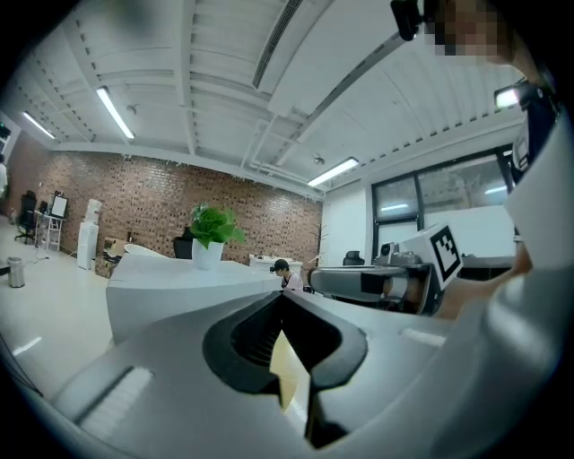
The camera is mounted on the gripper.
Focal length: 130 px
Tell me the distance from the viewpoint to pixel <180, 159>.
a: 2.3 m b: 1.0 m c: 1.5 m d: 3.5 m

a

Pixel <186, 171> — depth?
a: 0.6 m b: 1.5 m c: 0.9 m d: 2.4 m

d

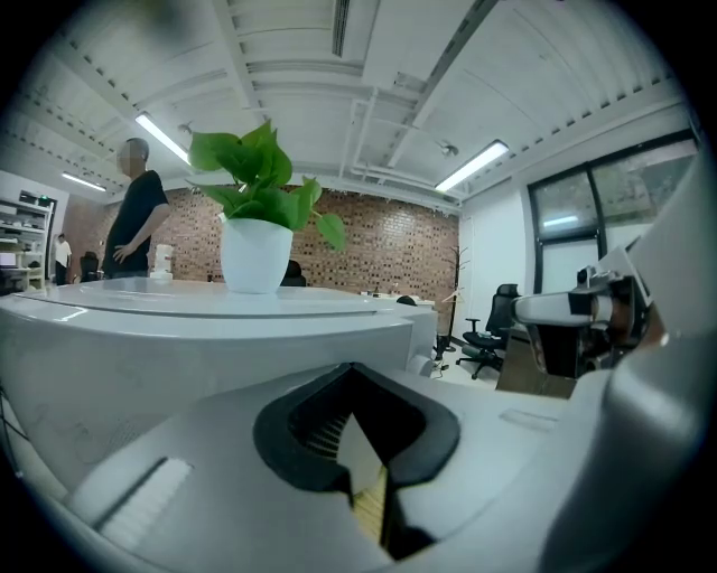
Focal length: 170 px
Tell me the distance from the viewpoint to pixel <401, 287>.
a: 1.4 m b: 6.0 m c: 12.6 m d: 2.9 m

d

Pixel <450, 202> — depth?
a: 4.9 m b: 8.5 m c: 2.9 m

c

